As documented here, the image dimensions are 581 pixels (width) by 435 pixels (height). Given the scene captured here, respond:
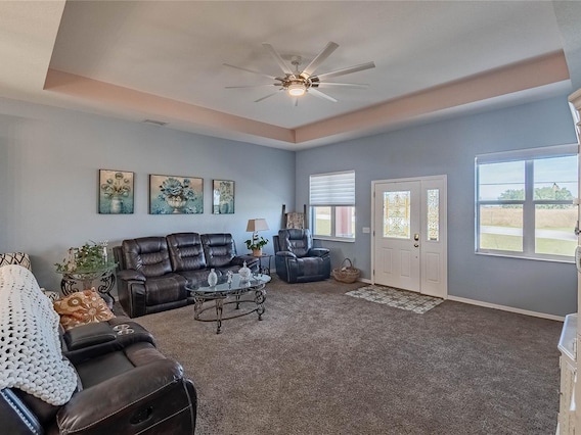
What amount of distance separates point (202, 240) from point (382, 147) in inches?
155

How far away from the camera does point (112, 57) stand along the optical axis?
337cm

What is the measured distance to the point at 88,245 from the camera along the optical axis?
4.50m

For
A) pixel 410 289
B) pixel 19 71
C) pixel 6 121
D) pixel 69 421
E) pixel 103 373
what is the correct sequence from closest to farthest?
pixel 69 421
pixel 103 373
pixel 19 71
pixel 6 121
pixel 410 289

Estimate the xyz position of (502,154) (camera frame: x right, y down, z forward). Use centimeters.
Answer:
(315, -94, 462)

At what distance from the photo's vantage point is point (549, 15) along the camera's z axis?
279 cm

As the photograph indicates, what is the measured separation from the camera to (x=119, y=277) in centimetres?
433

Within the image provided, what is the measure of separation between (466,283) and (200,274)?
431 centimetres

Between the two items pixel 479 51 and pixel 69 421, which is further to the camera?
pixel 479 51

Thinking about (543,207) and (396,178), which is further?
(396,178)

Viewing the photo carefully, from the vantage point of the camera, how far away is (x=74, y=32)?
2.83 meters

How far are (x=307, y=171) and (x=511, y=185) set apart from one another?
4.09 m

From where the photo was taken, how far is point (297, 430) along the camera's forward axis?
6.63 ft

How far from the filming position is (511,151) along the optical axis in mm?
4526

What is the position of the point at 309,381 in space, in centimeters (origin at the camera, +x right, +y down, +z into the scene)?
(16, 141, 260)

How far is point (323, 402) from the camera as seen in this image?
2319 mm

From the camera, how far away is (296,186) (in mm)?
7708

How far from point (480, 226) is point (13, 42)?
20.2ft

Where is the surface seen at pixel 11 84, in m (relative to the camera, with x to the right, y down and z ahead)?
(-3.29, -1.58, 3.42)

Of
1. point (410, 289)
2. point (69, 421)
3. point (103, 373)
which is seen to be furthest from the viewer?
point (410, 289)

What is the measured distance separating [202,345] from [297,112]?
4.15m

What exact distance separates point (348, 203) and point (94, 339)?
5443 mm

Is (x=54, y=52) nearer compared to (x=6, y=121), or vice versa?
(x=54, y=52)
